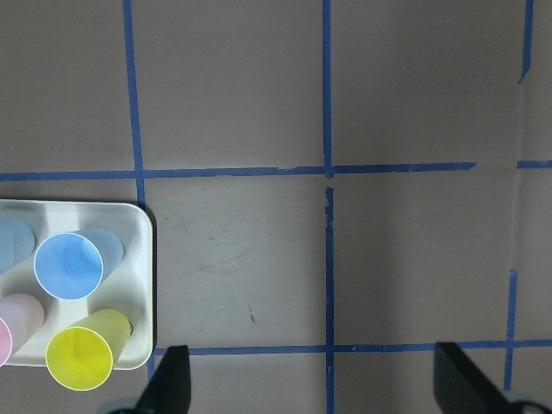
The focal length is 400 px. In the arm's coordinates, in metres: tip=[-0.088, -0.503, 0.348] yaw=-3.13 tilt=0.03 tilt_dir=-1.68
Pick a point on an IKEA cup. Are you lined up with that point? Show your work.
IKEA cup: at (75, 260)
Going straight down, the gripper lands at: (289, 229)
Error right in the image ~ -0.268 m
Error up in the image ~ -0.030 m
Image right, in the arm's axes = (cos(yaw), sin(yaw)) = (cos(-3.13), sin(-3.13)) = (-1.000, -0.012)
Image up, in the arm's axes = (-sin(yaw), cos(yaw)) = (0.012, -1.000)
Move = error right * image right + error up * image up = -0.268 * (-1.000, -0.012) + (-0.030) * (0.012, -1.000) = (0.268, 0.033) m
New position = tip + move = (-0.088, -0.503) + (0.268, 0.033) = (0.180, -0.470) m
Distance to move = sqrt(0.268**2 + 0.033**2) = 0.270 m
Lined up (within 0.02 m)? 0.270 >= 0.02, so no
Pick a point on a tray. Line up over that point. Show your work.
Tray: at (125, 292)
Going straight down, the gripper lands at: (289, 229)
Error right in the image ~ -0.218 m
Error up in the image ~ -0.079 m
Image right, in the arm's axes = (cos(yaw), sin(yaw)) = (cos(-3.13), sin(-3.13)) = (-1.000, -0.012)
Image up, in the arm's axes = (-sin(yaw), cos(yaw)) = (0.012, -1.000)
Move = error right * image right + error up * image up = -0.218 * (-1.000, -0.012) + (-0.079) * (0.012, -1.000) = (0.217, 0.082) m
New position = tip + move = (-0.088, -0.503) + (0.217, 0.082) = (0.129, -0.421) m
Distance to move = sqrt(0.217**2 + 0.082**2) = 0.232 m
Lined up before moving (within 0.02 m)? 0.232 >= 0.02, so no
